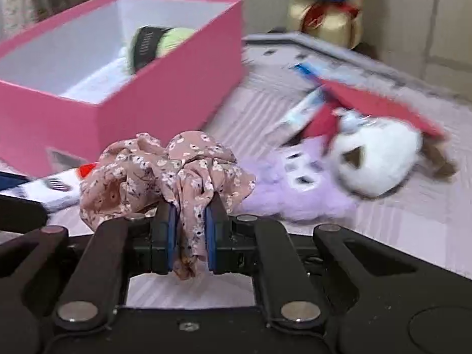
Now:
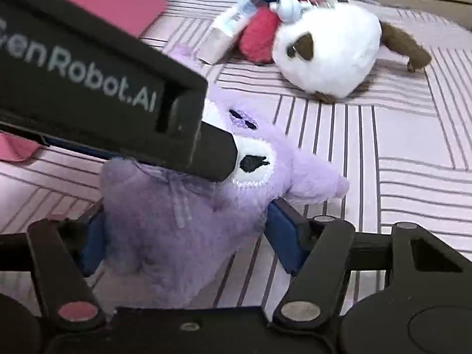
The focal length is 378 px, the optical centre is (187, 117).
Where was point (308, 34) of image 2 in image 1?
[360, 148]
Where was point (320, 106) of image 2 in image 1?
[359, 201]
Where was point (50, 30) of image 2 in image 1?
moved
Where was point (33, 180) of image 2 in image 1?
hidden
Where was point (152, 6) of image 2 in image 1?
[232, 77]
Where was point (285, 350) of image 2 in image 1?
on the gripper
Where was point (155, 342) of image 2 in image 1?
on the gripper
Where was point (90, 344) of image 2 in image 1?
on the gripper
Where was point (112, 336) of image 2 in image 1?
on the gripper
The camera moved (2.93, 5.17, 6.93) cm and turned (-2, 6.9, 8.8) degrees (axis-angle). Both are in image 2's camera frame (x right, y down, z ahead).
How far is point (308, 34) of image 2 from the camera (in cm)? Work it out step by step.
Same point in image 1: (360, 148)
Lens distortion: too large to triangulate
Estimated depth ≈ 24.2 cm
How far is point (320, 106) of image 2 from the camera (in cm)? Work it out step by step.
Same point in image 1: (359, 201)
Lens distortion: too large to triangulate
Estimated depth ≈ 26.3 cm
